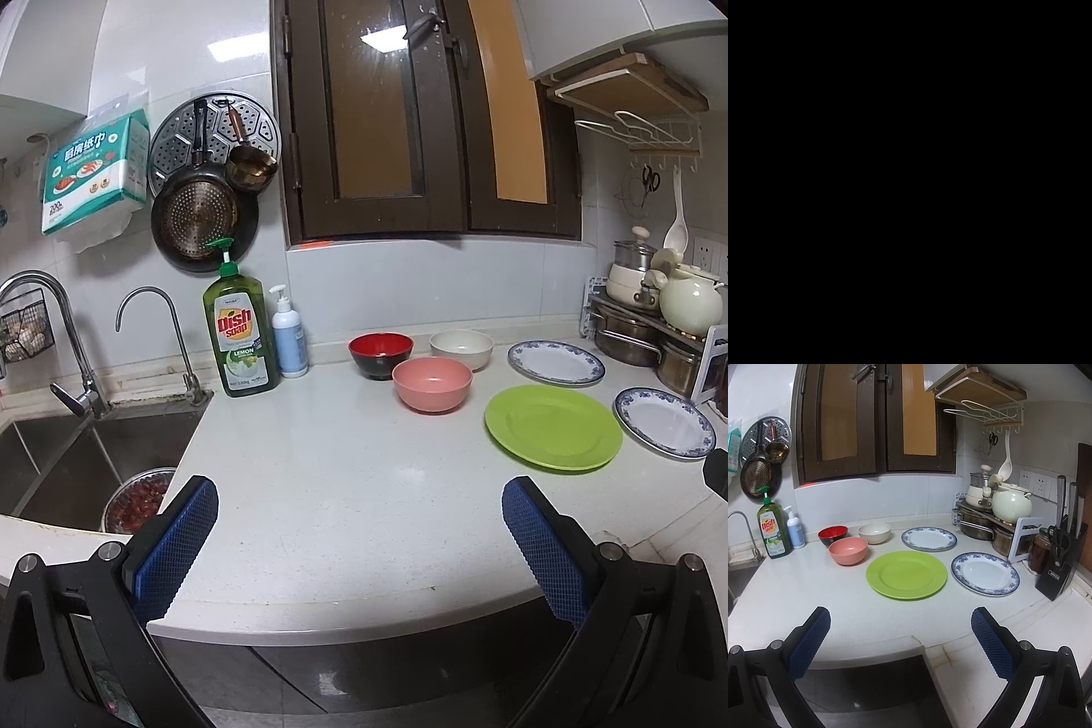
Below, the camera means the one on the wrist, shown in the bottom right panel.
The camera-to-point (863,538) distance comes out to 25 inches.
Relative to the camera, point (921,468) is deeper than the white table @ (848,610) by 16 inches.
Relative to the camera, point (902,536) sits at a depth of 27 inches.
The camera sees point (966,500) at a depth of 28 inches.
